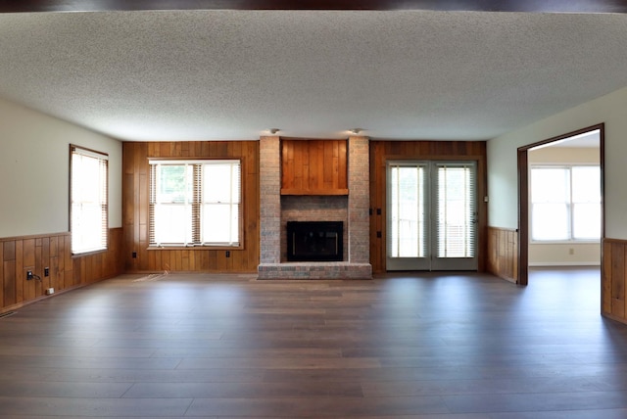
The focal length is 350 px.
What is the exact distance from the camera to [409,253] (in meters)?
6.66

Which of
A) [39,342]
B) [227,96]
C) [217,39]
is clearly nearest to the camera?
[217,39]

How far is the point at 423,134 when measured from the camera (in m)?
6.04

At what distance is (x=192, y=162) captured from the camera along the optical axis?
6594 millimetres

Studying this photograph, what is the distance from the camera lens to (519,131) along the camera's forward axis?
5.62 m

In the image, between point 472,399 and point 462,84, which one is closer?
point 472,399

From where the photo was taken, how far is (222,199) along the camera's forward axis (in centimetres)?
659

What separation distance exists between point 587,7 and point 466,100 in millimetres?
2447

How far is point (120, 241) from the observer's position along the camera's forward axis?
21.5ft

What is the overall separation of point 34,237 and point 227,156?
318 cm

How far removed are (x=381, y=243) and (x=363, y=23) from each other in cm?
479

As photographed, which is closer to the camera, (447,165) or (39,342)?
(39,342)

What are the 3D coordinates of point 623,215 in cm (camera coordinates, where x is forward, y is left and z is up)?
(374, -332, -7)

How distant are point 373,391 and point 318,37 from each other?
2.49m

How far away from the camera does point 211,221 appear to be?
6.59 meters

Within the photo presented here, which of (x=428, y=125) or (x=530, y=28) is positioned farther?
(x=428, y=125)

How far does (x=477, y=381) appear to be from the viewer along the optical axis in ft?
7.86

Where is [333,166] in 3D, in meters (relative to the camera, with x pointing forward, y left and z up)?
(6.57, -0.38, 0.80)

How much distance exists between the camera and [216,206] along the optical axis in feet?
21.6

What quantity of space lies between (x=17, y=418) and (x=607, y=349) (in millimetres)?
4276

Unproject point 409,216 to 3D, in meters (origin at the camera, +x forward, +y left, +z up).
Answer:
(6.64, -1.83, -0.14)

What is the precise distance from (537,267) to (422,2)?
7150 mm

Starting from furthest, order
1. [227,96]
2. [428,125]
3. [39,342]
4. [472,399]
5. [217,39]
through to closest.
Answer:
[428,125] → [227,96] → [39,342] → [217,39] → [472,399]
